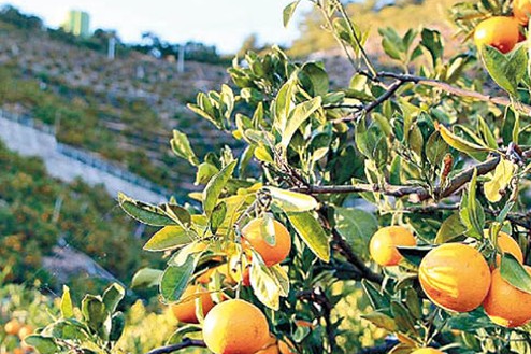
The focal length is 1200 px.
- From this photo, how wide is the orange at (455, 277)?
1) 3.6 cm 2) 6.1 cm
- 2
- Estimate depth: the orange at (455, 277).
1) 109.6 cm 2) 37.6 cm 3) 64.2 cm 4) 187.0 cm
- 1
